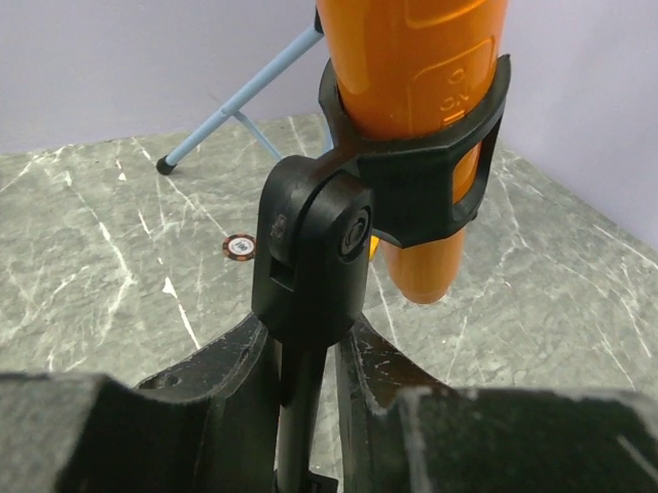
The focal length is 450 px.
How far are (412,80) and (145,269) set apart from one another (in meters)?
0.41

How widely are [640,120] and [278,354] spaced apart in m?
0.70

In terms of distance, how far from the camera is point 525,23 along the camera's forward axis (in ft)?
2.36

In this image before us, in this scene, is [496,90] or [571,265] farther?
[571,265]

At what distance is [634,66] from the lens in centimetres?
59.8

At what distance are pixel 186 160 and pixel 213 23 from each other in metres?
0.18

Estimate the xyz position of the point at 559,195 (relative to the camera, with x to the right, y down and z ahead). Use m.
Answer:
(0.352, -0.078, 0.672)

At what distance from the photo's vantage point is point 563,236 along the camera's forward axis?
1.948 ft

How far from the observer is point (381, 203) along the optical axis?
0.11 metres

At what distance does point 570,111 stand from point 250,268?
564mm

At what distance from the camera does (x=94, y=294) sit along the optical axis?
40.8cm

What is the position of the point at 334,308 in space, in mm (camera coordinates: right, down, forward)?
(1, 13, 96)

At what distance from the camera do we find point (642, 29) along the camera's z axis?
582 millimetres

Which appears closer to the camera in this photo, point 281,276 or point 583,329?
point 281,276

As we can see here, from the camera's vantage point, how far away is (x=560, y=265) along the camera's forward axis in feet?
1.79

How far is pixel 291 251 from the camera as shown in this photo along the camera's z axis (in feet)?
0.28

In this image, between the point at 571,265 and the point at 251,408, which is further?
the point at 571,265
